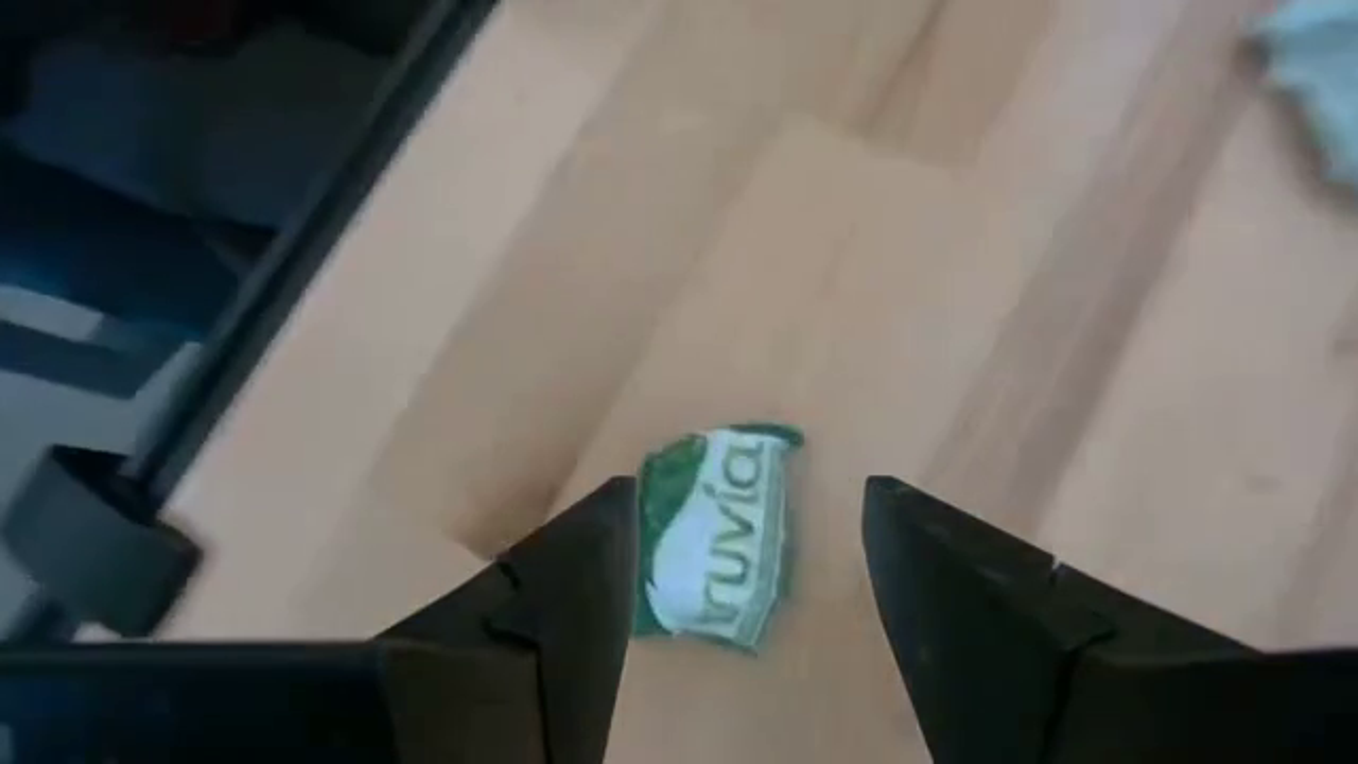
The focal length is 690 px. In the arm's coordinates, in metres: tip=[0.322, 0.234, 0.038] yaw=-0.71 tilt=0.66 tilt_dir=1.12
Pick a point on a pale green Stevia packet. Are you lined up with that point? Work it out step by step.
Pale green Stevia packet: pixel (714, 478)
Going straight down, the gripper lands at: (767, 522)
Gap right in the image ≈ -0.011 m
Gap up in the image ≈ 0.009 m
Image right, in the arm's axes = (cos(yaw), sin(yaw)) = (cos(-0.71), sin(-0.71)) = (0.758, -0.652)
Image up, in the arm's axes = (-sin(yaw), cos(yaw)) = (0.652, 0.758)
Move = gap right × image right + gap up × image up = -0.011 × (0.758, -0.652) + 0.009 × (0.652, 0.758) = (-0.002, 0.014) m
New position = tip + move = (0.322, 0.234) + (-0.002, 0.014) = (0.320, 0.248) m
Length of the move = √((-0.002)² + 0.014²) = 0.014 m
Lined up (within 0.02 m)? 0.014 < 0.02, so yes
